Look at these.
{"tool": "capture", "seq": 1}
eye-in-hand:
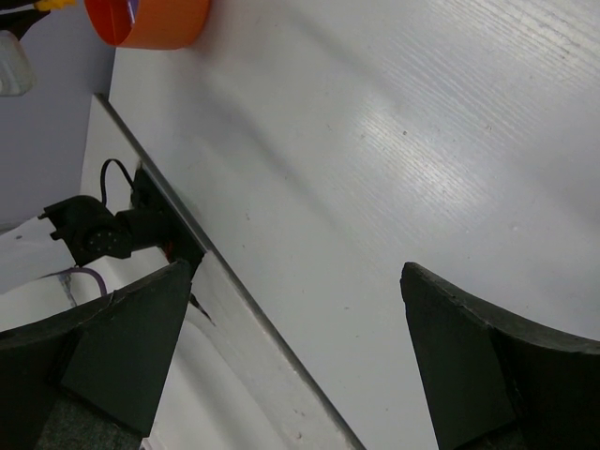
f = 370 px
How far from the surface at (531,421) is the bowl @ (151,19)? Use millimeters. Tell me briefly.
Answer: roughly 438 millimeters
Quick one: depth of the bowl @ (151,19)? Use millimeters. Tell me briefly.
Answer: Roughly 370 millimeters.
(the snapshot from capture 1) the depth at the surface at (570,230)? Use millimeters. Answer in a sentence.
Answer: It's roughly 234 millimeters from the lens.
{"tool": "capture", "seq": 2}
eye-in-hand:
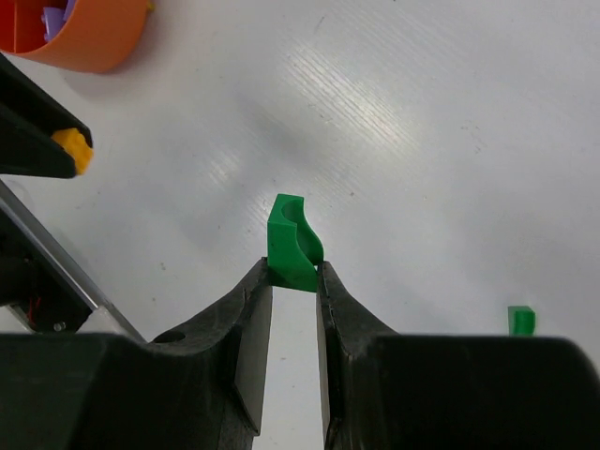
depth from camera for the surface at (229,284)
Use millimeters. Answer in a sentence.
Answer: I'd say 382 millimeters.
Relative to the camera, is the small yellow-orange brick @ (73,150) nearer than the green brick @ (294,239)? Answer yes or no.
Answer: No
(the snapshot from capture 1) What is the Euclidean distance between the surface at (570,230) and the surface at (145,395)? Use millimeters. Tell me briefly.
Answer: Roughly 255 millimeters.
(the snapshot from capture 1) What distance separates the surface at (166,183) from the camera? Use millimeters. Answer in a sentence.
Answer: Its depth is about 560 millimeters.
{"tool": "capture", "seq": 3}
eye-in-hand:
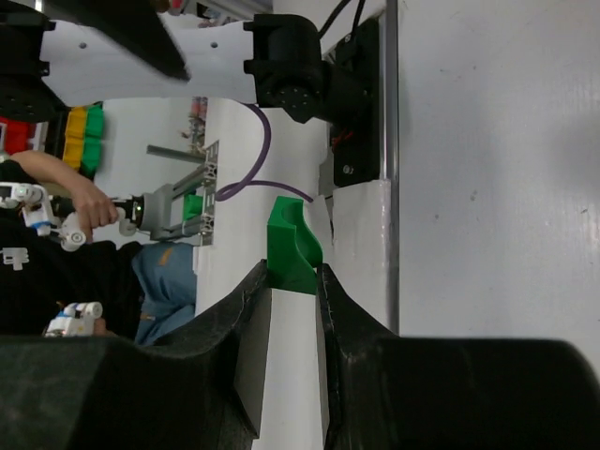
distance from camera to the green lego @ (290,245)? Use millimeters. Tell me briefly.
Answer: Depth: 125 millimeters.
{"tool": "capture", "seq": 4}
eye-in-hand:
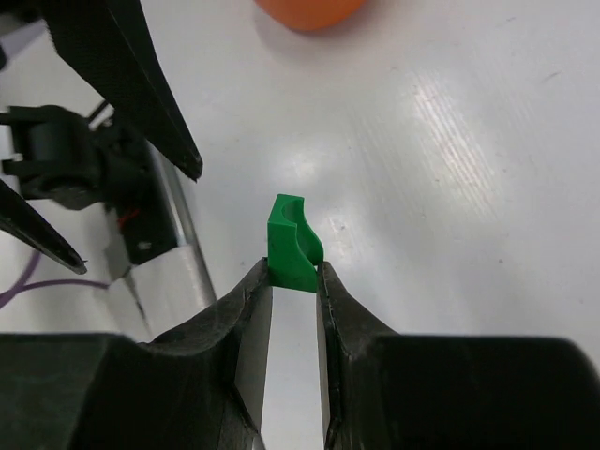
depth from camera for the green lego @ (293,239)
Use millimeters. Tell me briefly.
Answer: 122 millimeters.
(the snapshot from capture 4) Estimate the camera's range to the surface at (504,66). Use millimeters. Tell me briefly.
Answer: Depth: 321 millimeters.
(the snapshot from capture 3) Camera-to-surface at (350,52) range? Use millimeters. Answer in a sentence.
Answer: I'd estimate 456 millimeters.
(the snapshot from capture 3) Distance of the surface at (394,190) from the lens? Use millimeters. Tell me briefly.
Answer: Somewhere near 396 millimeters.
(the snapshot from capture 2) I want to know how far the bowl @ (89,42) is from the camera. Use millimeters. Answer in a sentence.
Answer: Its depth is about 336 millimeters.
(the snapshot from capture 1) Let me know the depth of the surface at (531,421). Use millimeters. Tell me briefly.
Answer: Somewhere near 64 millimeters.
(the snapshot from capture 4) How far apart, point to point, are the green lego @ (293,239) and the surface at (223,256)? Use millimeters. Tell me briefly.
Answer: Around 304 millimeters.
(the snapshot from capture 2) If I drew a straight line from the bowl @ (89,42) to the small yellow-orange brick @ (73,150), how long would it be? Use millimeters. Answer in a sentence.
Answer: It comes to 231 millimeters.
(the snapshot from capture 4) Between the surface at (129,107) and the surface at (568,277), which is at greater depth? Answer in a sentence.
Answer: It's the surface at (568,277).
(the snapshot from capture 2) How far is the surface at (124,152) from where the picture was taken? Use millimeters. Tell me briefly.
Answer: 408 millimeters.
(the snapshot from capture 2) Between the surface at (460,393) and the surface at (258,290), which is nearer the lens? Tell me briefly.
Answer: Looks like the surface at (460,393).
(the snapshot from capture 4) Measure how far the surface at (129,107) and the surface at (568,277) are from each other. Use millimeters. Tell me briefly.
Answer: Best guess: 328 millimeters.
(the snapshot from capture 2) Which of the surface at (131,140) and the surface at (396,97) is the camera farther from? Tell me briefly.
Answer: Looks like the surface at (131,140).
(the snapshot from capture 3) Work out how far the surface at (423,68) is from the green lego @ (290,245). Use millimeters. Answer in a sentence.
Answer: My estimate is 331 millimeters.
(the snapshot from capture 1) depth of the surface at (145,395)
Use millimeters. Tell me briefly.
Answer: Estimated at 110 millimeters.
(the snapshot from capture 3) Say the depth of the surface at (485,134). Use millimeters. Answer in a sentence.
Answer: Its depth is about 316 millimeters.
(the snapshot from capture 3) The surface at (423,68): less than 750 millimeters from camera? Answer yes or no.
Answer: Yes
